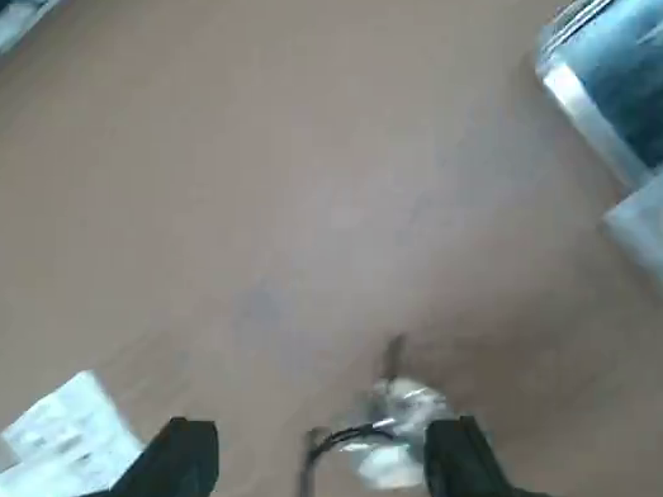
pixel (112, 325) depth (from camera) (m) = 0.423
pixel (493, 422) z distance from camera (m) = 0.359
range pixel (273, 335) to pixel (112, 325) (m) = 0.143
